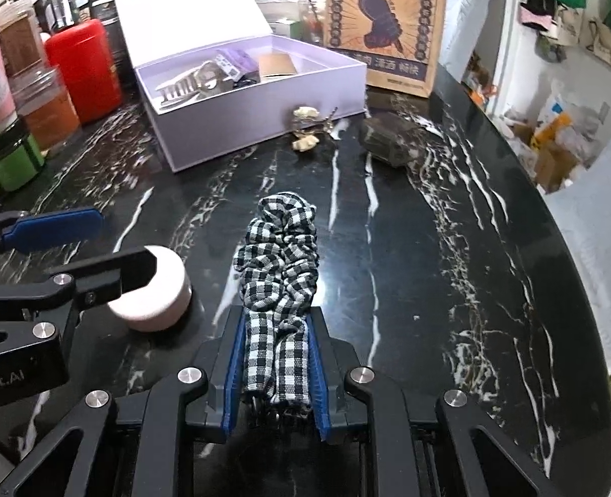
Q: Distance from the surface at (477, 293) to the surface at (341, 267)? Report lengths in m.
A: 0.090
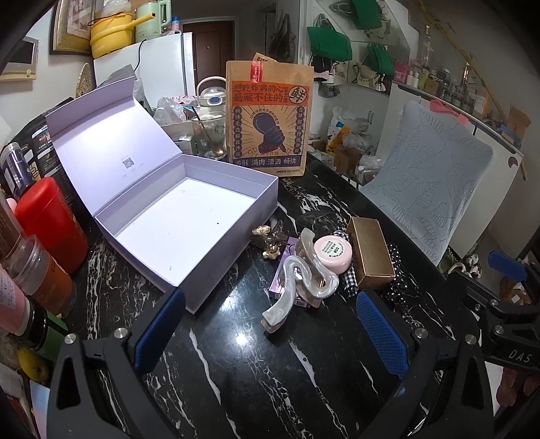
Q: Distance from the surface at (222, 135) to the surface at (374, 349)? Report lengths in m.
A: 0.542
